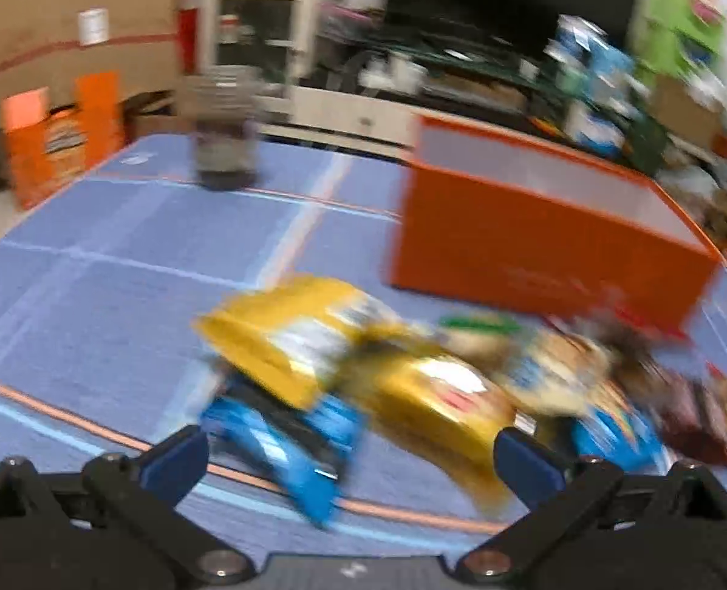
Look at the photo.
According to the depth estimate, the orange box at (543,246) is thirty-two centimetres from the camera.
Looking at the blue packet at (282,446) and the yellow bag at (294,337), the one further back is the yellow bag.
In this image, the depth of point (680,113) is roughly one hundred thirty-three centimetres.
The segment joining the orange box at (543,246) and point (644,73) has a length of one hundred eighty-five centimetres.
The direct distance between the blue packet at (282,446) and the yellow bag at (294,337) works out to six centimetres.
